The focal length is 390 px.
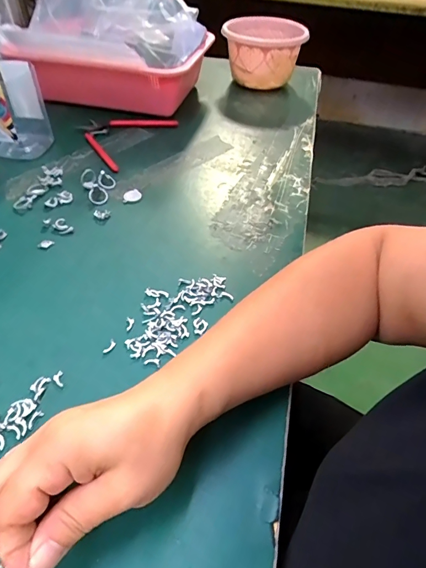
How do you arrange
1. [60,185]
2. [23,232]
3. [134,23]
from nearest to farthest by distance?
[23,232] < [60,185] < [134,23]

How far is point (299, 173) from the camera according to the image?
0.515 metres

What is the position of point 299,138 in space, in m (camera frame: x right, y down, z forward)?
(0.131, -0.219, 0.579)

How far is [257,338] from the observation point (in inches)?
10.08

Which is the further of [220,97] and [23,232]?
[220,97]

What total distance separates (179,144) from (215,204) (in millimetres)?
152

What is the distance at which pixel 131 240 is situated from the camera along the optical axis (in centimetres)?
41.6

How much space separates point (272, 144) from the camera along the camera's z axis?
21.98 inches

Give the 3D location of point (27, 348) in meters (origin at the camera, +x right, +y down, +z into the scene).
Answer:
(-0.151, 0.052, 0.314)

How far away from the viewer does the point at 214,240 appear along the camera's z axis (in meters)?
0.416

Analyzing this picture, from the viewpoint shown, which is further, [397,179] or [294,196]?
[397,179]

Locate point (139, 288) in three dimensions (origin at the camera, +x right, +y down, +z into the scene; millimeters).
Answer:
(-69, 4, 361)

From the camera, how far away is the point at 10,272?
0.372 m

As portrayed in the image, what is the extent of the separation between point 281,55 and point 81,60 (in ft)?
1.034

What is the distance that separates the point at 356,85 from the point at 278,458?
2282mm

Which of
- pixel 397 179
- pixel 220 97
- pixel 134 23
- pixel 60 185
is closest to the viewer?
pixel 60 185

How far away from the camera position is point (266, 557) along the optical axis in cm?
22.2

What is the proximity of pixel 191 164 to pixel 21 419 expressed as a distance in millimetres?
377

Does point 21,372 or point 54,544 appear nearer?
point 54,544

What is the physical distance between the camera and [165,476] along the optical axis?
20.2 cm

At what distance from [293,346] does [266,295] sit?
1.73 inches

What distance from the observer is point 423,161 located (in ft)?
6.739

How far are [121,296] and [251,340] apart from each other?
0.486 ft
